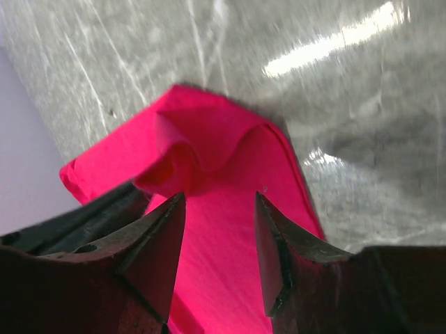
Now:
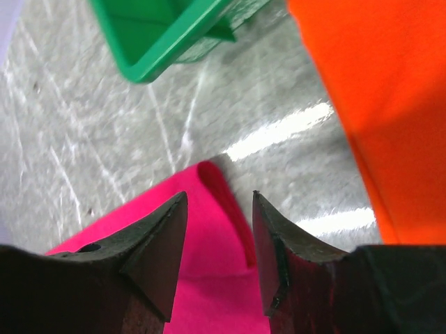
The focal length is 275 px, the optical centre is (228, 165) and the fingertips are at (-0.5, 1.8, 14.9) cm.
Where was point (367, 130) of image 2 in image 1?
out of view
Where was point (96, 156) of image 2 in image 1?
[110, 41]
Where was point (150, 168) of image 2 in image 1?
[172, 54]
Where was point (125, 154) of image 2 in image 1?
[141, 36]
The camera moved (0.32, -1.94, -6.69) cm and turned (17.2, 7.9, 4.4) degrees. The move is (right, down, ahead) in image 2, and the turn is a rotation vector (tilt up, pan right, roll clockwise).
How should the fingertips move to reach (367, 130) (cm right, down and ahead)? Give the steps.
In image 1: out of view, so can't triangulate
Depth ≈ 13.2 cm
Right of the camera = (x - centre x) · depth / focal length = (367 - 228) · 13.2 / 275 = 6.7 cm
Down from the camera = (y - centre y) · depth / focal length = (130 - 165) · 13.2 / 275 = -1.7 cm
From the fingertips = (right, down, depth) - fingertips = (6.7, -1.7, 13.2) - (-0.5, 1.8, 14.9) = (7.2, -3.5, -1.7) cm
Between the fingers? no
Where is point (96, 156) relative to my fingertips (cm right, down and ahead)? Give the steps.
In image 1: (110, 41)
Lens distortion: small
Without the rotation = (110, 41) rotated by (-17.2, -7.9, -4.4) degrees = (68, 136)
Disparity in x = 68 - 96 = -28 px
Pixels from centre = 68 - 228 = -160 px
Depth = (focal length · move right - pixels from centre · move ahead) / disparity = (275 · 0.32 - (-160) · (-6.69)) / (-28) = (88 - 1070.4) / (-28) = -982.4 / (-28) = 35.1 cm
Right of the camera ≈ -17.0 cm
Down from the camera ≈ -1.2 cm
From the fingertips = (right, down, depth) - fingertips = (-17.0, -1.2, 35.1) - (-0.5, 1.8, 14.9) = (-16.5, -3.0, 20.2) cm
Between the fingers? no
